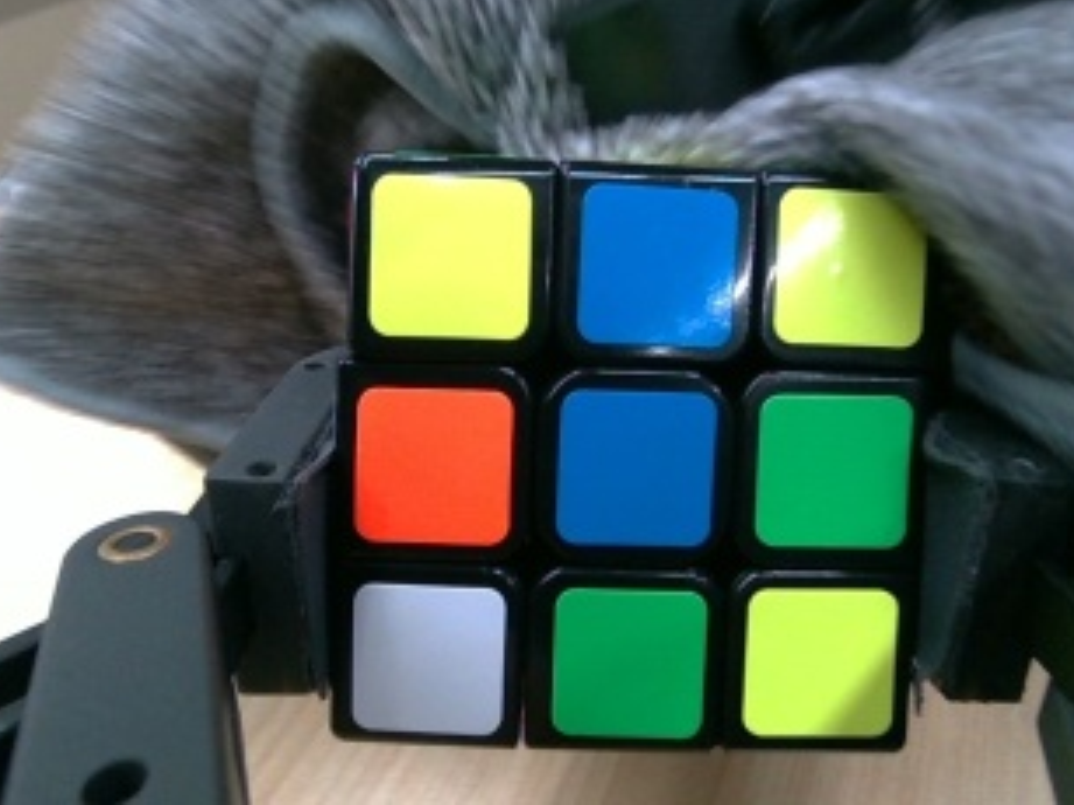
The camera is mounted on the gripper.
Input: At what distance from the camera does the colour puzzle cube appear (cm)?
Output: 8.0
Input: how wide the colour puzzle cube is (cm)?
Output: 6.2
